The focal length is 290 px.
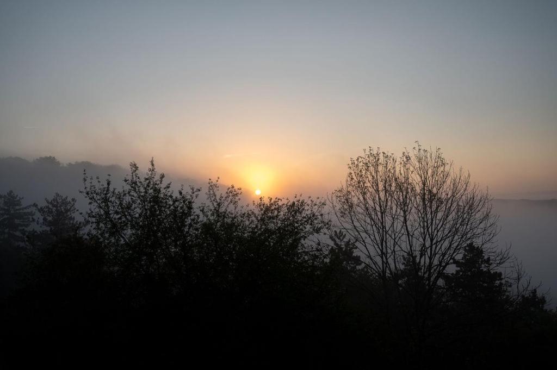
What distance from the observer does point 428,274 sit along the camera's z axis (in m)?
13.9

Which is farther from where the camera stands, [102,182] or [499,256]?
[499,256]

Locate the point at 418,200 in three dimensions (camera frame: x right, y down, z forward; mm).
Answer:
(7067, 799, 14523)

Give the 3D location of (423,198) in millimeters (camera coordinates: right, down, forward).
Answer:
(7220, 650, 14281)

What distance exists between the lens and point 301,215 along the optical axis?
13.5 metres

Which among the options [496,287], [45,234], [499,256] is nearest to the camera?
[499,256]

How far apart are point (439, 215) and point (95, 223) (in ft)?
51.9

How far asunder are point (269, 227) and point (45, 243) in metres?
45.2

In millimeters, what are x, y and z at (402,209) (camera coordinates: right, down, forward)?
(6302, 1247, 14602)

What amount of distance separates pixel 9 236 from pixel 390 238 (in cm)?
7033

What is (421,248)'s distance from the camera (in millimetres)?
14266

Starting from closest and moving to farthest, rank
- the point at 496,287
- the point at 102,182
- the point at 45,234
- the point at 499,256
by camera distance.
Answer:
the point at 102,182 < the point at 499,256 < the point at 496,287 < the point at 45,234

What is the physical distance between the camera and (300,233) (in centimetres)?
1325

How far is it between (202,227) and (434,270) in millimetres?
11502

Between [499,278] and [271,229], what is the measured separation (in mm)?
31065

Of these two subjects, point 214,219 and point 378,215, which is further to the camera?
point 378,215

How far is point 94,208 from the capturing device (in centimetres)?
1202

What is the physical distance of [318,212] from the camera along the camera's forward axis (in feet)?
46.0

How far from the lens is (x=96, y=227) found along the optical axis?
1187 centimetres

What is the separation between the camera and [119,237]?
460 inches

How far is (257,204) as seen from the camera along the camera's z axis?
13.8 m

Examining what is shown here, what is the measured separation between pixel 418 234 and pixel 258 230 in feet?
27.7

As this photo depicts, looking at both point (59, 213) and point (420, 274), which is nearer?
point (420, 274)
